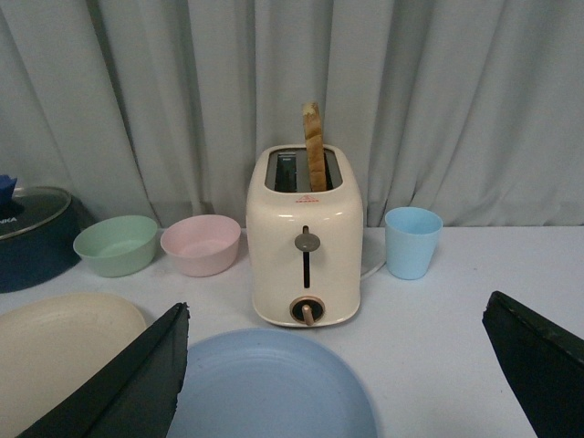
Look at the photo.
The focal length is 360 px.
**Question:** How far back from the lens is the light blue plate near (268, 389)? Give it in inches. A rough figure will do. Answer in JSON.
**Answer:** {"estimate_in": 14}

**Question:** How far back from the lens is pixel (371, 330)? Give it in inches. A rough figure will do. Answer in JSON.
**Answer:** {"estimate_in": 17}

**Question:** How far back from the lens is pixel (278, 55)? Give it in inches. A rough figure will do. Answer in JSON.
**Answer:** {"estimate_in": 18}

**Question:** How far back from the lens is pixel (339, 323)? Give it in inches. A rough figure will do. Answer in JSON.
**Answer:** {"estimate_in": 17}

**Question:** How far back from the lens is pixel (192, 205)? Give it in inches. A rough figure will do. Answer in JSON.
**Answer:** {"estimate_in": 23}

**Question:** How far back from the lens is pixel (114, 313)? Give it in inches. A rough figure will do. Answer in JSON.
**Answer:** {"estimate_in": 17}

